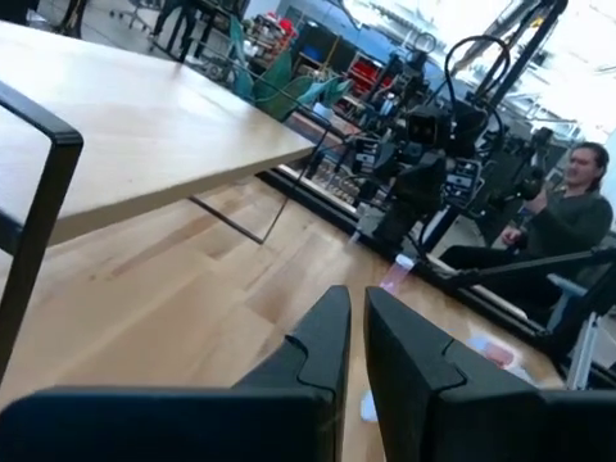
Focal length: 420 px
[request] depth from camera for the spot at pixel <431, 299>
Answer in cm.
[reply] 69.3 cm.
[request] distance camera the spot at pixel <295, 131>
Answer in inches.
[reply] 19.9 in.
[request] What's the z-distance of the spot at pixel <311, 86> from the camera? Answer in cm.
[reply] 63.0 cm.
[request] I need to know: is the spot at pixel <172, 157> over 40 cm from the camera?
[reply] No.
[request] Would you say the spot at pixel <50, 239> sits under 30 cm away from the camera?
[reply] Yes.
